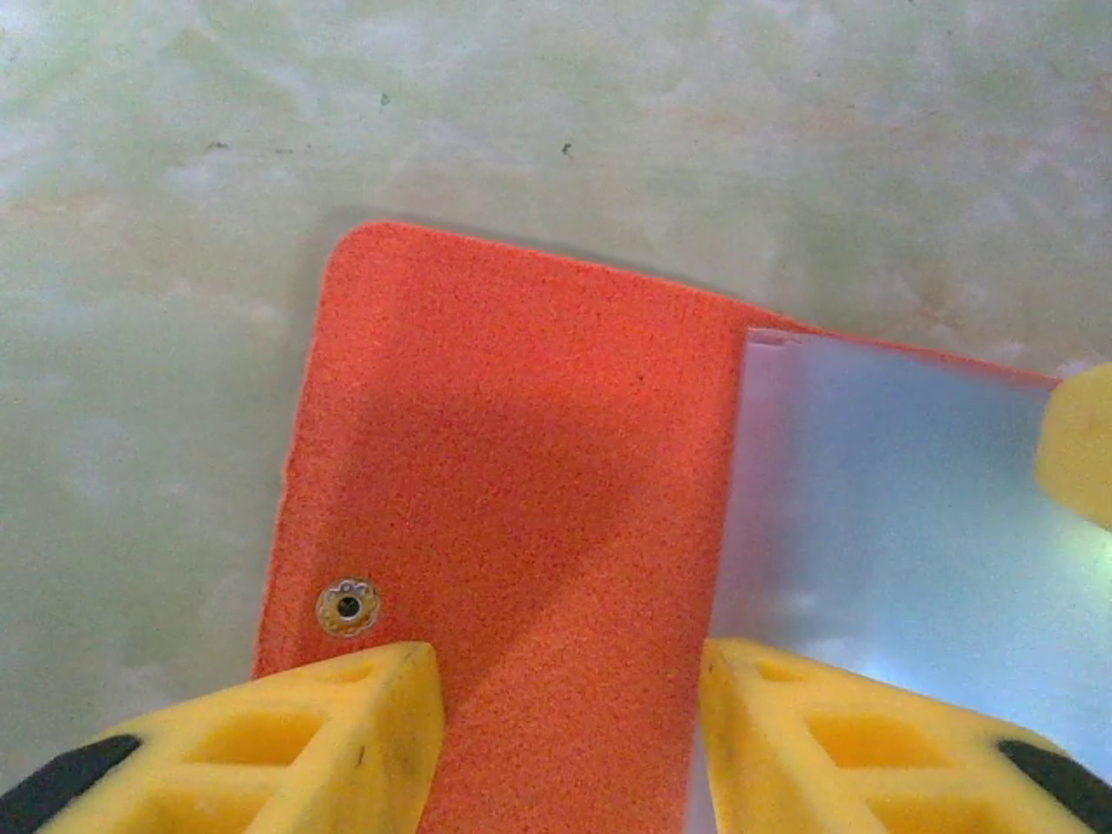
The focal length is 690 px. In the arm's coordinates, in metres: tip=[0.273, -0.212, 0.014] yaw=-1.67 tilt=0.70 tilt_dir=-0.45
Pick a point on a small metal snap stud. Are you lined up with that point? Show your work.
Small metal snap stud: at (350, 605)
Spot straight below the gripper: (563, 629)
Offset right in the picture ≈ -0.028 m
Offset up in the picture ≈ 0.003 m
Picture right, in the arm's axes = (cos(yaw), sin(yaw)) = (cos(-1.67), sin(-1.67)) = (-0.099, -0.995)
Picture up, in the arm's axes = (-sin(yaw), cos(yaw)) = (0.995, -0.099)
Move = offset right × picture right + offset up × picture up = -0.028 × (-0.099, -0.995) + 0.003 × (0.995, -0.099) = (0.006, 0.028) m
Goal = tip + move = (0.273, -0.212) + (0.006, 0.028) = (0.279, -0.184) m
Distance to move = √(0.006² + 0.028²) = 0.029 m
Lined up (within 0.02 m)? 0.029 ≥ 0.02, so no
